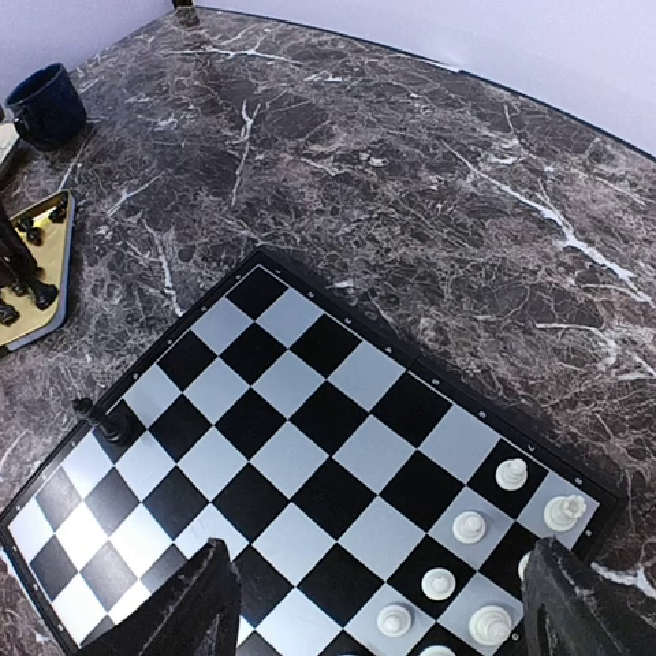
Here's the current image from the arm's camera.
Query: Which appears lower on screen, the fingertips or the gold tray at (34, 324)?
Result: the fingertips
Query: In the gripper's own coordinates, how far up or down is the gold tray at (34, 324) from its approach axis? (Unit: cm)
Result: down 4.9 centimeters
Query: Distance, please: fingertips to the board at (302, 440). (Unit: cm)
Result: 15.6 centimeters
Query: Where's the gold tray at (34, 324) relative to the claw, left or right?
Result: left
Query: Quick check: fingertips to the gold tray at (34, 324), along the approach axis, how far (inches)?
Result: 9.1 inches
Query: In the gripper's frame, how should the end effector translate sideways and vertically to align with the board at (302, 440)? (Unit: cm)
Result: left 4.2 centimeters, down 7.2 centimeters
